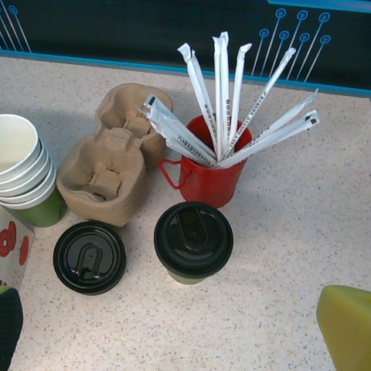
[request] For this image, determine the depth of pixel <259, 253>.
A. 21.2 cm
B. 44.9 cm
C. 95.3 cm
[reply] B.
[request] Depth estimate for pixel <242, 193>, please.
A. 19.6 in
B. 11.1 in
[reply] A.
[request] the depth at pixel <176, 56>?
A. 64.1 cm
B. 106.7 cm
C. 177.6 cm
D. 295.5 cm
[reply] A.
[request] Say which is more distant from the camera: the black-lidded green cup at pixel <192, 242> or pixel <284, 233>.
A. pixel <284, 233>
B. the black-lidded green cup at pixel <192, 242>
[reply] A.
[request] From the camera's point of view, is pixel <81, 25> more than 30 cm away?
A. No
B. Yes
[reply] B.
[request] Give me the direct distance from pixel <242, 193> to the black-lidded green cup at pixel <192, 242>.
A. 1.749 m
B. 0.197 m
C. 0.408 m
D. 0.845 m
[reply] B.
